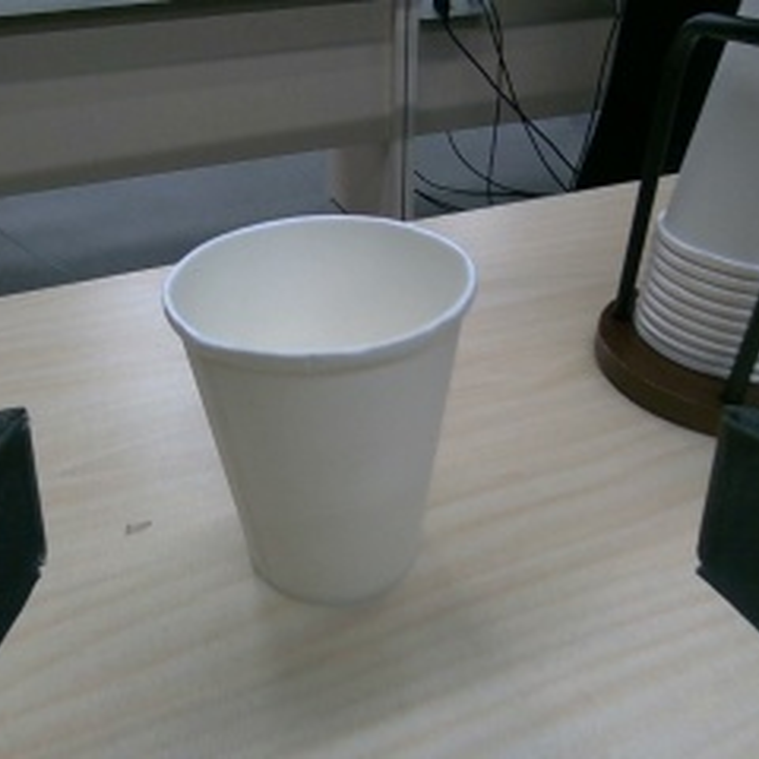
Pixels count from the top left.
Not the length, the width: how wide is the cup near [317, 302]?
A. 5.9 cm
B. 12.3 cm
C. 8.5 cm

A

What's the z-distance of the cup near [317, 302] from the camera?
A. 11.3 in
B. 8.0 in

B

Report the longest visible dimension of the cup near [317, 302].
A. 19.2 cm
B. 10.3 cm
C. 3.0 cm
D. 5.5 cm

B

